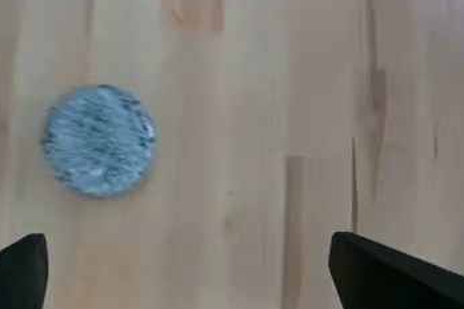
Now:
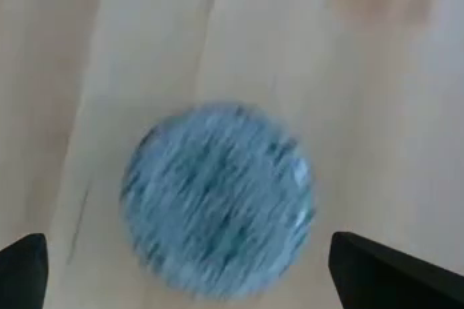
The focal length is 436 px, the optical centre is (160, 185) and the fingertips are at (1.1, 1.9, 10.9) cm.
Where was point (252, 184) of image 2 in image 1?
[117, 126]
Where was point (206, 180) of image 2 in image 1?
[89, 128]
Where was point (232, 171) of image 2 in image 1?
[104, 120]
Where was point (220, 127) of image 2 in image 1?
[95, 97]
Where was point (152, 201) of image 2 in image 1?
[59, 146]
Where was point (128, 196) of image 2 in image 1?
[44, 145]
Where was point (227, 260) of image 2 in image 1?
[108, 171]
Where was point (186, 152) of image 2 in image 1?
[76, 113]
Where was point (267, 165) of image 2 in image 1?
[124, 115]
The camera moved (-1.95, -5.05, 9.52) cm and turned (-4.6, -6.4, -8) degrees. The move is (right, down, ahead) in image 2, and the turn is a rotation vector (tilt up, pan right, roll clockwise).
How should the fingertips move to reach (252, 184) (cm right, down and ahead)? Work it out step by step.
Same point in image 1: (117, 126)
Lens distortion: small
Without the rotation = (117, 126) rotated by (4.6, 6.4, 8) degrees = (177, 88)
Disparity in y = 88 − 184 = -96 px
Pixels from centre = 88 − 185 = -97 px
Depth = (focal length × move down − pixels from centre × move ahead) ÷ disparity = (436 × (-5.05) − (-97) × 9.52) ÷ (-96) = (-2201.8 − (-923.44)) ÷ (-96) = -1278.36 ÷ (-96) = 13.3 cm
Right of the camera = (x − centre x) × depth ÷ focal length = (252 − 160) × 13.3 ÷ 436 = 2.8 cm
Down from the camera = (y − centre y) × depth ÷ focal length = (184 − 185) × 13.3 ÷ 436 = 0.0 cm
From the fingertips = (right, down, depth) − fingertips = (2.8, 0.0, 13.3) − (1.1, 1.9, 10.9) = (1.7, -1.9, 2.4) cm
Would closing now pinch that exact spot? no
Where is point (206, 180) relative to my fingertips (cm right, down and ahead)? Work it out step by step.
Same point in image 1: (89, 128)
Lens distortion: small
Without the rotation = (89, 128) rotated by (4.6, 6.4, 8) degrees = (149, 87)
Disparity in y = 87 − 180 = -93 px
Pixels from centre = 87 − 185 = -98 px
Depth = (focal length × move down − pixels from centre × move ahead) ÷ disparity = (436 × (-5.05) − (-98) × 9.52) ÷ (-93) = (-2201.8 − (-932.96)) ÷ (-93) = -1268.84 ÷ (-93) = 13.6 cm
Right of the camera = (x − centre x) × depth ÷ focal length = (206 − 160) × 13.6 ÷ 436 = 1.4 cm
Down from the camera = (y − centre y) × depth ÷ focal length = (180 − 185) × 13.6 ÷ 436 = -0.2 cm
From the fingertips = (right, down, depth) − fingertips = (1.4, -0.2, 13.6) − (1.1, 1.9, 10.9) = (0.3, -2.1, 2.7) cm
Would closing now pinch that exact spot? no
